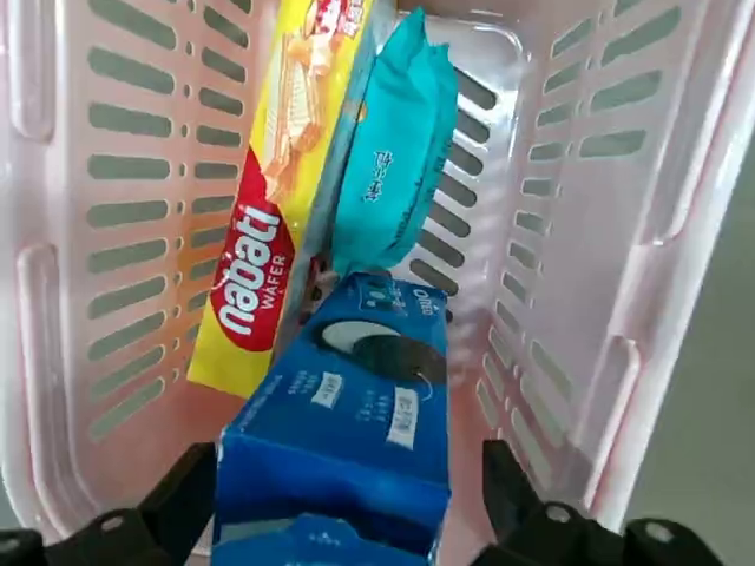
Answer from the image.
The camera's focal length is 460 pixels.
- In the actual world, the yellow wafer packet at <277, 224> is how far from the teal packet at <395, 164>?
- 6.9 centimetres.
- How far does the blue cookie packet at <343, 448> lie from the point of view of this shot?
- 11.6 centimetres.
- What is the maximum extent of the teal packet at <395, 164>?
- 11.0 centimetres.
